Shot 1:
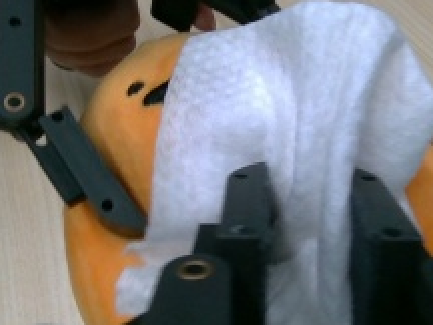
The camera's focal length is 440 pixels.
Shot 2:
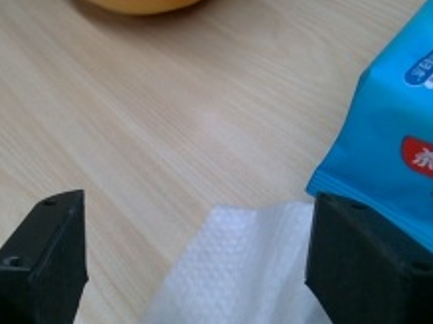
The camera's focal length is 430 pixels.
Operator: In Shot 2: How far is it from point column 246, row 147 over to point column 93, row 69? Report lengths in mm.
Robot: ~103 mm
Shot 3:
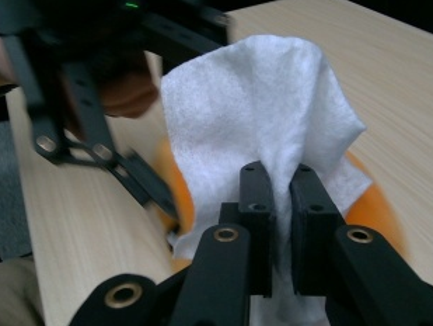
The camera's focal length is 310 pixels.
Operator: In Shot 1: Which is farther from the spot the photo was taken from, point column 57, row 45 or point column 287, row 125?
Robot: point column 57, row 45
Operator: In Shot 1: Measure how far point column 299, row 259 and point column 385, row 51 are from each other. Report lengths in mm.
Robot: ~51 mm
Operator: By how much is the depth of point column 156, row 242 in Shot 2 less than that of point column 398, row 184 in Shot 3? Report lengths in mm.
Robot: 81 mm
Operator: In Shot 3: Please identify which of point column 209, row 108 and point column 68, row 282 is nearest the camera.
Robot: point column 209, row 108
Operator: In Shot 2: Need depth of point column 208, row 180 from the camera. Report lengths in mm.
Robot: ~195 mm
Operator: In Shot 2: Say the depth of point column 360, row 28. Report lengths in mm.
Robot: ~257 mm
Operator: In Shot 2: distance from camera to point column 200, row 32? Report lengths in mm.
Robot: ~261 mm
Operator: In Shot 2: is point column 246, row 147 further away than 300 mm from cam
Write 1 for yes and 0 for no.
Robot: 0
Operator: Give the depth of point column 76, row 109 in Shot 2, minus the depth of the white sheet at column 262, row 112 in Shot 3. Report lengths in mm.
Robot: 126 mm
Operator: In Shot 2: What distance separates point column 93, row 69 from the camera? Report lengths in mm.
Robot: ~244 mm
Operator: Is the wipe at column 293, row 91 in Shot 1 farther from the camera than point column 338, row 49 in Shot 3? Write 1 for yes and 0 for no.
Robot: 0
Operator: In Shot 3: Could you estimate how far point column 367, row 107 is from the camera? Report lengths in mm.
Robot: ~337 mm
